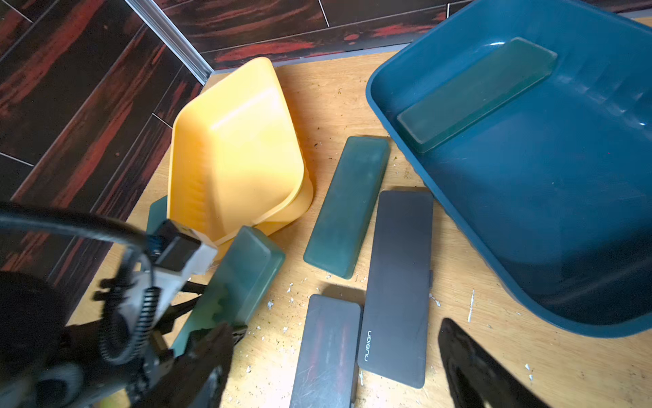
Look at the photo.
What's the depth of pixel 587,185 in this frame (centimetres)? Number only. 24.1
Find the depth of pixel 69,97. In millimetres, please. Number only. 479
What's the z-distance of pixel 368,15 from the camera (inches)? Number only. 16.8
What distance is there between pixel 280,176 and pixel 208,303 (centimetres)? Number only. 21.5
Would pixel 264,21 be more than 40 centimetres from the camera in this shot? yes
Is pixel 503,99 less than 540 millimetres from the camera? yes
